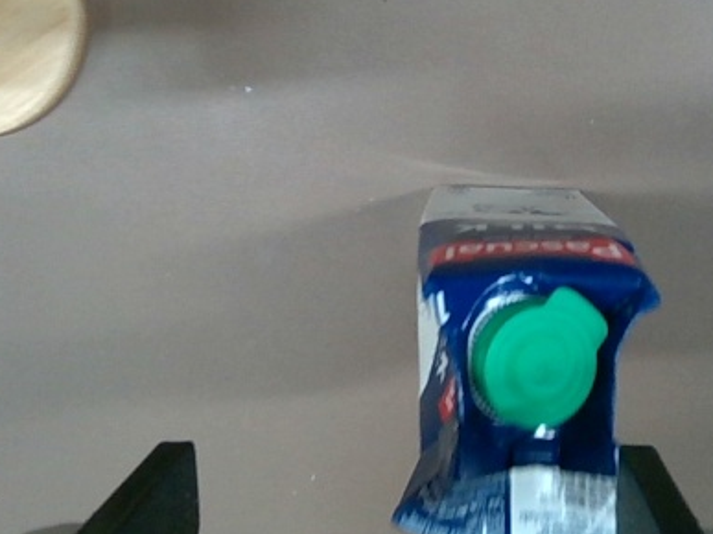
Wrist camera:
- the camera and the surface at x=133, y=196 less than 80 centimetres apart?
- Yes.
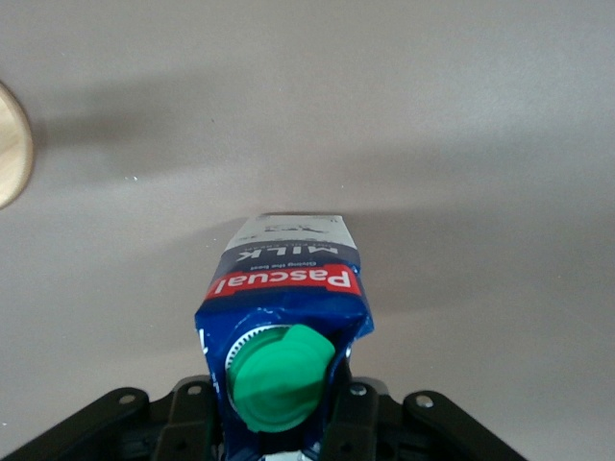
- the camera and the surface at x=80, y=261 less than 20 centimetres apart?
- No.
